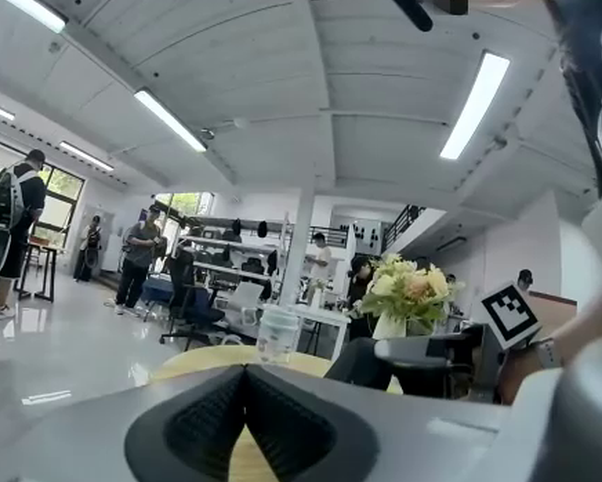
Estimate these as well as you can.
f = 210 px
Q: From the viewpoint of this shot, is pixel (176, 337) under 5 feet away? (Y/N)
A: N.
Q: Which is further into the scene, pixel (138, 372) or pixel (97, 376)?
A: pixel (138, 372)
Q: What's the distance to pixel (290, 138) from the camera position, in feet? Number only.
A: 9.6
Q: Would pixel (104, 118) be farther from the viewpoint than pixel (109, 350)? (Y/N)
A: Y.
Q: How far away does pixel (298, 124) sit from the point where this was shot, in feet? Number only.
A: 8.7
